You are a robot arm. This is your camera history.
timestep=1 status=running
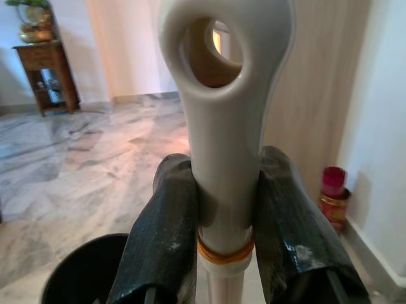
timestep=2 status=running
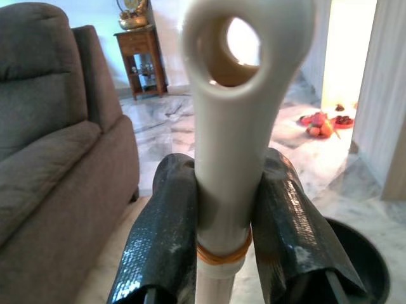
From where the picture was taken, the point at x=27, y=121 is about 34.4 inches away.
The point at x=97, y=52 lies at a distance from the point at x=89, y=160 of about 16.7 inches.
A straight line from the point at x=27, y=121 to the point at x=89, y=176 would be 11.0 inches long.
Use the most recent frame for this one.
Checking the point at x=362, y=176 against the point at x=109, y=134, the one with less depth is the point at x=109, y=134.
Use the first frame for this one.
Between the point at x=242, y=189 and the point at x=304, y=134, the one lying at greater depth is the point at x=304, y=134.
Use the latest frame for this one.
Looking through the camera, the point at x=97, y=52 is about 38.8 inches away.
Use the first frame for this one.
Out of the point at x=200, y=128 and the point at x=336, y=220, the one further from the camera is the point at x=336, y=220.
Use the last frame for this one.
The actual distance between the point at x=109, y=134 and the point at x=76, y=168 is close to 8.6 inches.
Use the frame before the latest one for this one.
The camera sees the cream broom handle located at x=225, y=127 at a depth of 2.5 inches.
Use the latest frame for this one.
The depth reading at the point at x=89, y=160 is 34.9 inches.
